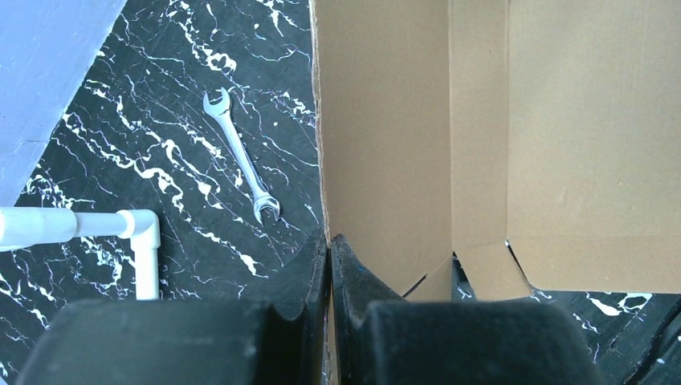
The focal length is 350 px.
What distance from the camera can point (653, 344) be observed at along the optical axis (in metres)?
0.322

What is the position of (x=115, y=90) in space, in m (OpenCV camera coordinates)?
(-0.302, -0.146, 0.473)

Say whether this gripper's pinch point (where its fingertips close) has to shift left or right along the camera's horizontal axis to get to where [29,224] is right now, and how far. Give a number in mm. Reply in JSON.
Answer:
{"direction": "left", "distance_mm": 263}

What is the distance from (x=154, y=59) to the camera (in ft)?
1.506

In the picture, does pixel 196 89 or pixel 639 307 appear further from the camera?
pixel 196 89

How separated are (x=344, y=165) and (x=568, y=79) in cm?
26.0

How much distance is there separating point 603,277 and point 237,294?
1.234ft

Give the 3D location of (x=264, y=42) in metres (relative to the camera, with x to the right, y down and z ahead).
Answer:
(-0.085, -0.187, 0.421)

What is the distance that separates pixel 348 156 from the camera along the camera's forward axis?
0.184 meters

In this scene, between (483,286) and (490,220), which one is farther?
(490,220)

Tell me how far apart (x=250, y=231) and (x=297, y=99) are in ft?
0.549

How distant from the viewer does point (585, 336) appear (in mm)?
333

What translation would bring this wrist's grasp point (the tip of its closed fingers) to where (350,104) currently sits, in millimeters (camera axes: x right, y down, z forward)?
(11, -66, 35)

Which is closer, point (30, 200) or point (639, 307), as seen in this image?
point (639, 307)

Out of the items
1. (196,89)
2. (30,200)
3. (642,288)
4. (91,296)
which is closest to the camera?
(642,288)

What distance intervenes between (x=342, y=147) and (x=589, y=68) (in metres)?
0.271

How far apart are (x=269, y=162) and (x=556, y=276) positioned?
0.318 meters

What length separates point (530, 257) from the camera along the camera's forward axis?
0.325 m

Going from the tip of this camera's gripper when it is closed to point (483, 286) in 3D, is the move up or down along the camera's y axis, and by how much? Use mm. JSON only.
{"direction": "down", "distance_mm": 65}

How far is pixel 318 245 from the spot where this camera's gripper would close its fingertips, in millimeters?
27

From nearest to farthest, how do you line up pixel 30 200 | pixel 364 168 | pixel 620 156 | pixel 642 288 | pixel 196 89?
pixel 364 168
pixel 642 288
pixel 620 156
pixel 196 89
pixel 30 200

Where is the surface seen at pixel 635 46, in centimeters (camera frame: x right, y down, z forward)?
(25.9, -12.9, 29.5)

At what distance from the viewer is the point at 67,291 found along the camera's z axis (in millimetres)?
483

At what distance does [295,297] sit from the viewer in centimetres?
7.8

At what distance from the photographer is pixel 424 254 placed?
281mm

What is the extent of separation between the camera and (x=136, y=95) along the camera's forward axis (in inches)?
18.28

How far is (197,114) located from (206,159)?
0.060 m
